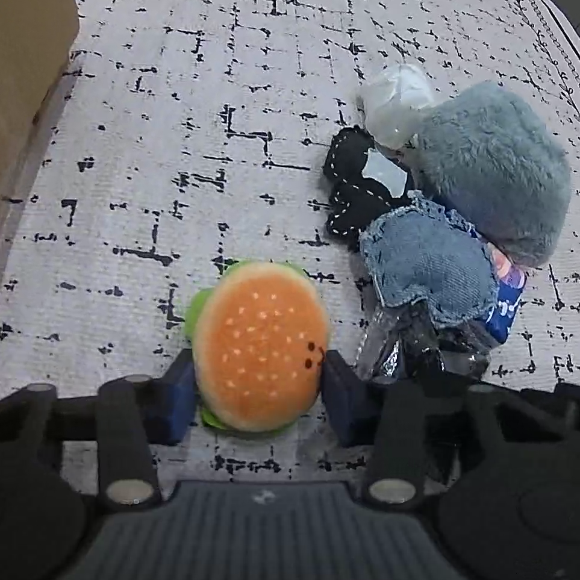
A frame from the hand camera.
Once the picture is rotated 180 degrees, which would have the larger top-origin y pixel value, the round burger plush at x=259, y=328 or the grey fluffy plush at x=486, y=156?
Answer:
the grey fluffy plush
Where should a highlight box go to cover the grey fluffy plush at x=486, y=156, left or right?
Answer:
right
In the picture, if the round burger plush at x=259, y=328 slid a little to the right, would the sideways gap between the round burger plush at x=259, y=328 and the grey fluffy plush at x=486, y=156 widen?
Answer:
no
